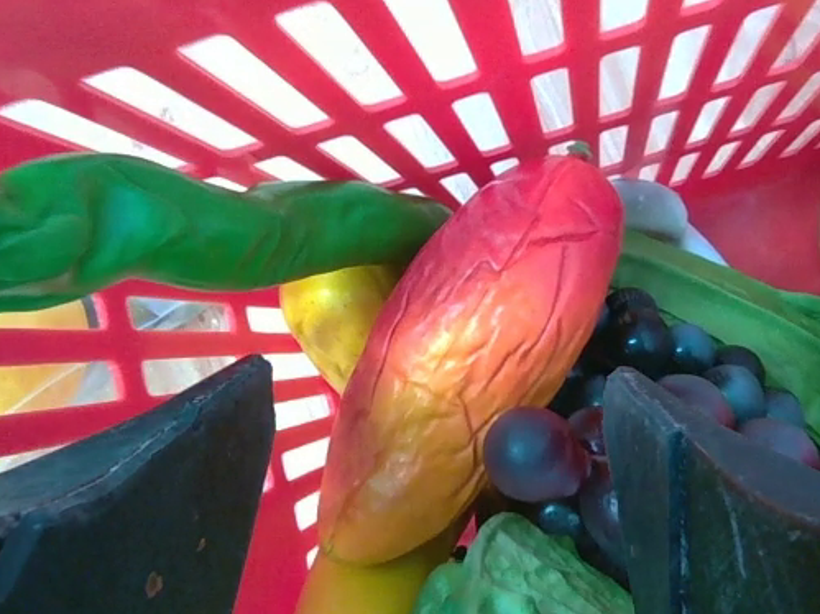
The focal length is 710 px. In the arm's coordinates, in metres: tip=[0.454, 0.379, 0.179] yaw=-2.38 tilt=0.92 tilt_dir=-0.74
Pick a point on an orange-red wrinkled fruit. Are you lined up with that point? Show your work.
Orange-red wrinkled fruit: pixel (483, 327)
Where the gripper would land if lowered vertically: (438, 375)
Offset right in the image: about 0.010 m
Offset up in the image: about 0.010 m
Image right, in the arm's axes = (cos(yaw), sin(yaw)) = (cos(-2.38), sin(-2.38)) = (-0.724, -0.690)
Image up, in the arm's axes = (-sin(yaw), cos(yaw)) = (0.690, -0.724)
Move = offset right * image right + offset up * image up = 0.010 * (-0.724, -0.690) + 0.010 * (0.690, -0.724) = (0.000, -0.014) m
New position = tip + move = (0.454, 0.379) + (0.000, -0.014) = (0.454, 0.365) m
Length of the move = sqrt(0.000^2 + (-0.014)^2) = 0.014 m
Lined up (within 0.02 m)? 0.014 < 0.02, so yes
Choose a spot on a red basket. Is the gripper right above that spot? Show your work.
Red basket: pixel (705, 36)
Where the gripper would land if lowered vertically: (438, 375)
Offset right in the image: about 0.056 m
Offset up in the image: about 0.069 m
Image right, in the arm's axes = (cos(yaw), sin(yaw)) = (cos(-2.38), sin(-2.38)) = (-0.724, -0.690)
Image up, in the arm's axes = (-sin(yaw), cos(yaw)) = (0.690, -0.724)
Move = offset right * image right + offset up * image up = 0.056 * (-0.724, -0.690) + 0.069 * (0.690, -0.724) = (0.007, -0.089) m
New position = tip + move = (0.454, 0.379) + (0.007, -0.089) = (0.461, 0.290) m
Length of the move = sqrt(0.007^2 + (-0.089)^2) = 0.089 m
Lined up (within 0.02 m)? 0.089 >= 0.02, so no
